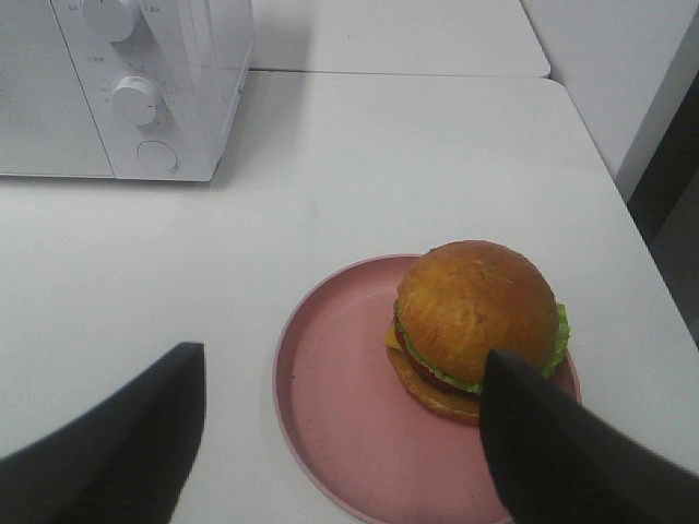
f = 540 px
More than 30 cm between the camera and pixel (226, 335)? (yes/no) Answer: Yes
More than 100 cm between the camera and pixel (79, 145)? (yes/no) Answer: No
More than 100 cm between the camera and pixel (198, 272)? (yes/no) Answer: No
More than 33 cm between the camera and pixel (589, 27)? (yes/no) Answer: Yes
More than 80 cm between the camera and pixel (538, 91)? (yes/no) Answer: No
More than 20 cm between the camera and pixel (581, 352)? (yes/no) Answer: Yes
